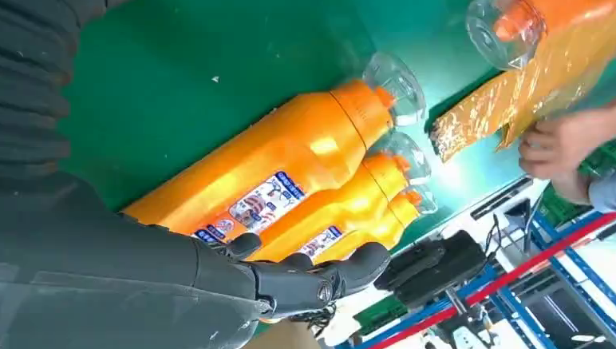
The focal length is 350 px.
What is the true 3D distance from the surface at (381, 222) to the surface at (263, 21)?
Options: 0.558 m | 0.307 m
0.307 m

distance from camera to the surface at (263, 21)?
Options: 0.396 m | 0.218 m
0.218 m

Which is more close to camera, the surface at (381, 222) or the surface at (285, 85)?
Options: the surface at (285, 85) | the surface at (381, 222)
the surface at (285, 85)

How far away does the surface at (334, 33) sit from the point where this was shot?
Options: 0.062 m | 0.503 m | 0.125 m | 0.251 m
0.251 m

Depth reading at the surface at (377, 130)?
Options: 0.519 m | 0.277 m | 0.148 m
0.277 m

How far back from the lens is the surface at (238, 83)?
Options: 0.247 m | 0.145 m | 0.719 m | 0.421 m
0.247 m

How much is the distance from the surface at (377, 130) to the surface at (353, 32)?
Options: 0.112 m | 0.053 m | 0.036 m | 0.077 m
0.077 m

